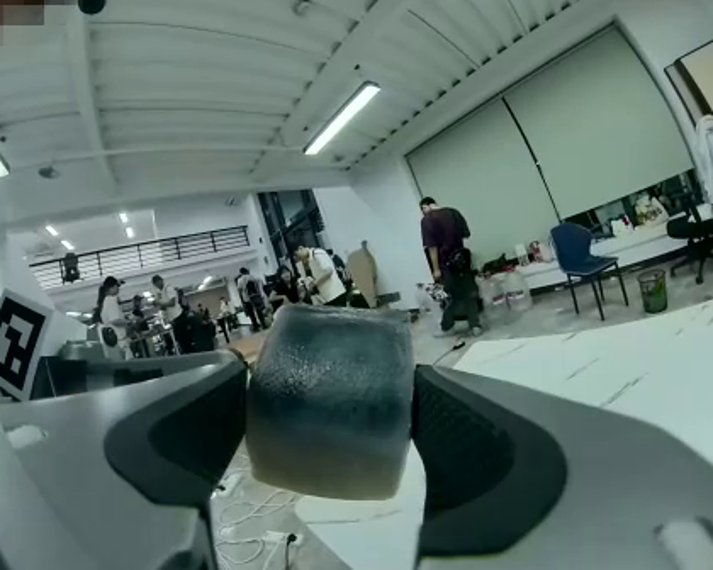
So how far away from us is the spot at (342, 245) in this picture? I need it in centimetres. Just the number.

536.9

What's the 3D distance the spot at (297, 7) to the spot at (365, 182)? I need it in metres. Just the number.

3.402

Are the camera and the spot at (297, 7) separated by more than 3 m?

Nope

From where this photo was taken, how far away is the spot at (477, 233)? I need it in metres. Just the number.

3.544

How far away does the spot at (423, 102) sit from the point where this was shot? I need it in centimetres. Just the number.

299.0

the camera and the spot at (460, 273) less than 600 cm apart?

Yep

